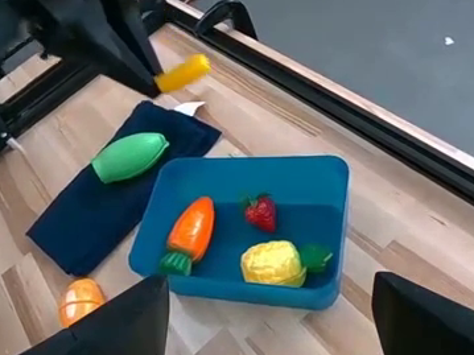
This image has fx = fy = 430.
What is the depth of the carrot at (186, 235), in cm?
43.0
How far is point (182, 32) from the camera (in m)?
0.667
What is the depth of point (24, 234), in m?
0.539
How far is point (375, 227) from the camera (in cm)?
40.1
